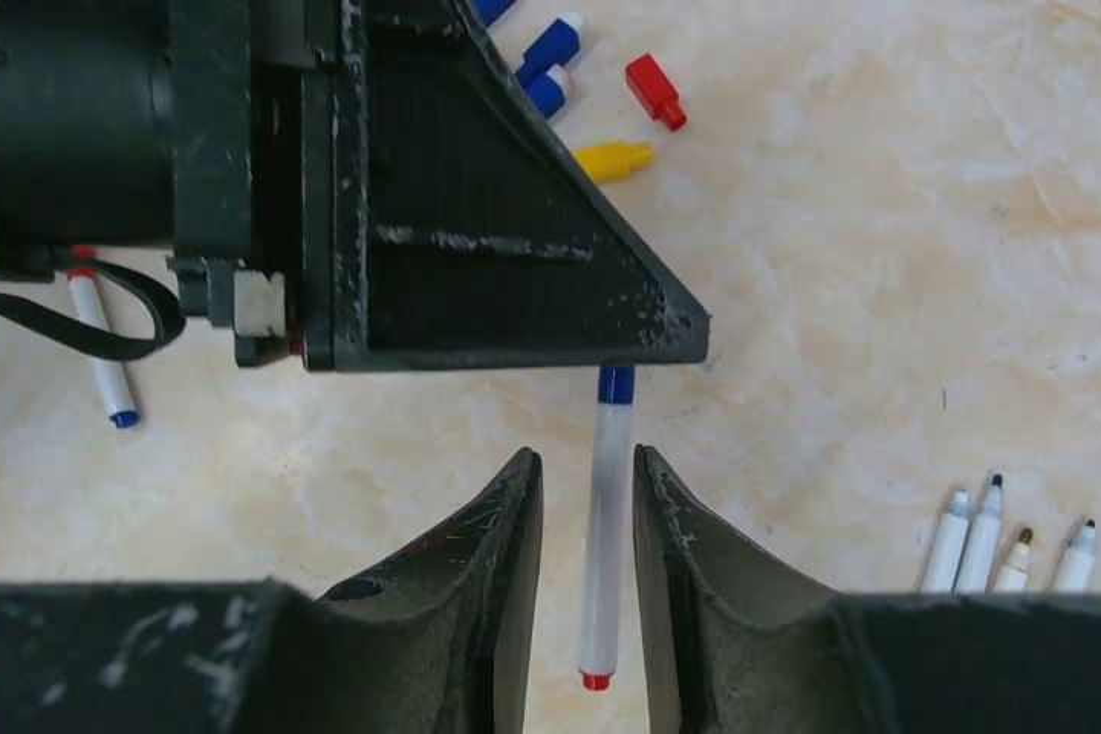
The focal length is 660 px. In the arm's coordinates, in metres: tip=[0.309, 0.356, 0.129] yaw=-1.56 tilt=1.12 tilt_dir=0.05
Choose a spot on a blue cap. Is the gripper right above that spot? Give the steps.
Blue cap: at (617, 378)
Going straight down, the gripper lands at: (591, 466)
Offset right in the image ≈ 0.006 m
Offset up in the image ≈ 0.020 m
Image right, in the arm's axes = (cos(yaw), sin(yaw)) = (cos(-1.56), sin(-1.56)) = (0.011, -1.000)
Image up, in the arm's axes = (-sin(yaw), cos(yaw)) = (1.000, 0.011)
Move = offset right × image right + offset up × image up = 0.006 × (0.011, -1.000) + 0.020 × (1.000, 0.011) = (0.020, -0.006) m
Goal = tip + move = (0.309, 0.356) + (0.020, -0.006) = (0.329, 0.350) m
Distance to move = √(0.020² + (-0.006)²) = 0.021 m
Lined up (within 0.02 m)? 0.021 ≥ 0.02, so no
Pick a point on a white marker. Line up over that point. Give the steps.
White marker: at (950, 535)
Going straight down, the gripper lands at: (591, 466)
Offset right in the image ≈ 0.123 m
Offset up in the image ≈ -0.015 m
Image right, in the arm's axes = (cos(yaw), sin(yaw)) = (cos(-1.56), sin(-1.56)) = (0.011, -1.000)
Image up, in the arm's axes = (-sin(yaw), cos(yaw)) = (1.000, 0.011)
Move = offset right × image right + offset up × image up = 0.123 × (0.011, -1.000) + (-0.015) × (1.000, 0.011) = (-0.014, -0.123) m
Goal = tip + move = (0.309, 0.356) + (-0.014, -0.123) = (0.295, 0.233) m
Distance to move = √((-0.014)² + (-0.123)²) = 0.124 m
Lined up already (within 0.02 m)? 0.124 ≥ 0.02, so no
